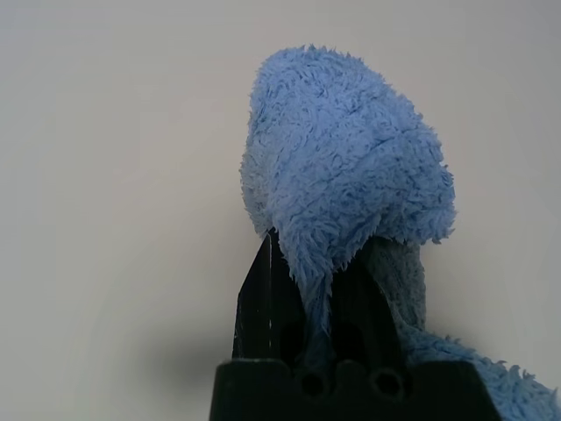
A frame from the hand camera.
[request] Find the depth of the spot at pixel (225, 254). (Unit: cm)
[reply] ~12.7 cm
[request] Next: the spot at pixel (197, 99) or the spot at pixel (202, 249), which is closer to the camera?
[reply] the spot at pixel (202, 249)
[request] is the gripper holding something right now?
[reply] yes, it is
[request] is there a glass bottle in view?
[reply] no, there's no bottle anywhere in view.
[request] Where along the depth axis is the light-blue terry rag at (347, 175), counting from the camera, in cm?
[reply] ~8.6 cm
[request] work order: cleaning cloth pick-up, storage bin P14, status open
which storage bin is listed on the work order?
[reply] bin P14
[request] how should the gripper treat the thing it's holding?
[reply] keep a steady pinch on it, since it's soft and could slip out or snag.
[request] How far is the spot at pixel (172, 224) from me, looking through this camera, in cm?
[reply] ~12.8 cm
